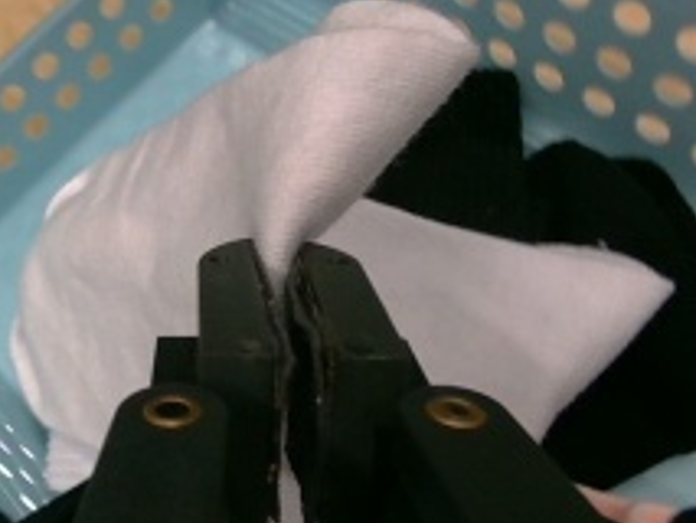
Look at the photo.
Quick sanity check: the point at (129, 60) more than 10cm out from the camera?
yes
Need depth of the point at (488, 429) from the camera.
Seen from the camera, the point at (488, 429) lies at a depth of 7.2cm.
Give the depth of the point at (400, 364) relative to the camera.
The distance between the lens and the point at (400, 364) is 7.7cm.
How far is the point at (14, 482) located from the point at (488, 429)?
The Euclidean distance from the point at (14, 482) to the point at (488, 429) measures 17.1cm.
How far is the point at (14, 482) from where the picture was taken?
As far as I can tell, the point at (14, 482) is 19.4cm from the camera.
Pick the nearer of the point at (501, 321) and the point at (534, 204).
Of the point at (534, 204) and the point at (501, 321), the one nearer the lens is the point at (501, 321).
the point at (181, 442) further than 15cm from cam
no
